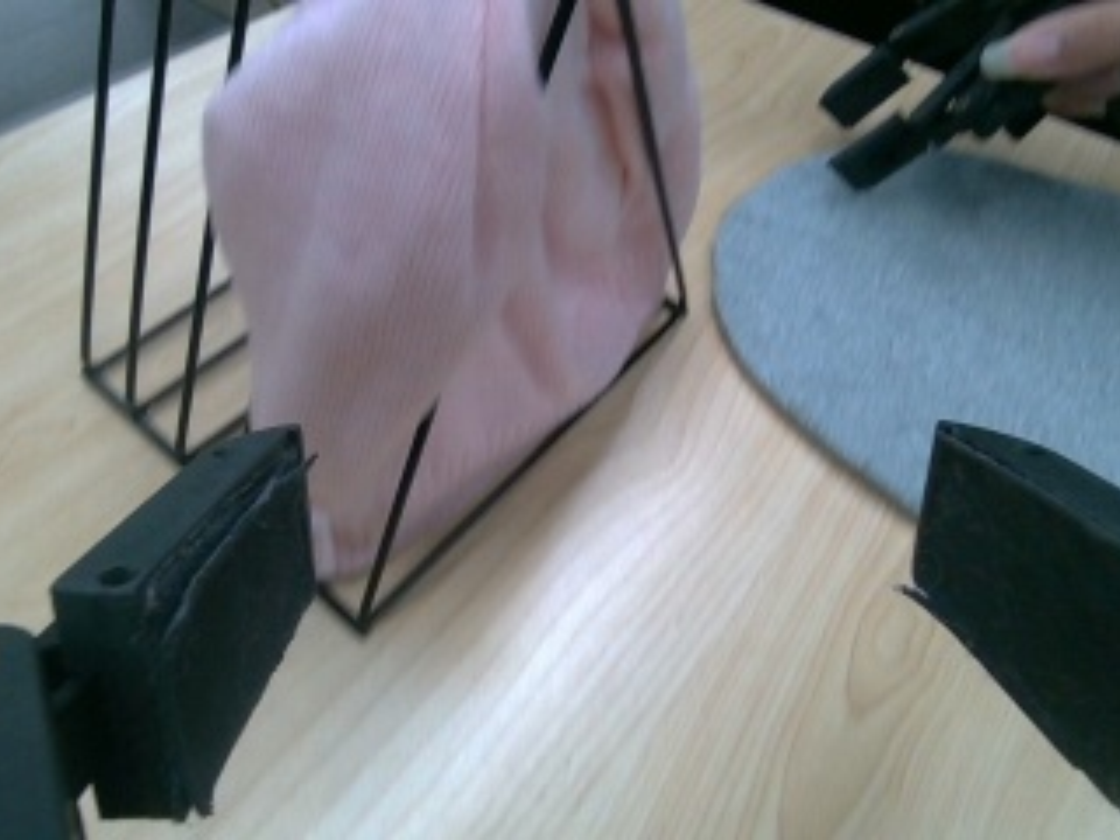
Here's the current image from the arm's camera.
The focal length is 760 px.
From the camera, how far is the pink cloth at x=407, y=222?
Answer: 5.5 inches
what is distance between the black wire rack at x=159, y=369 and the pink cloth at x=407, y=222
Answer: 8.0 inches
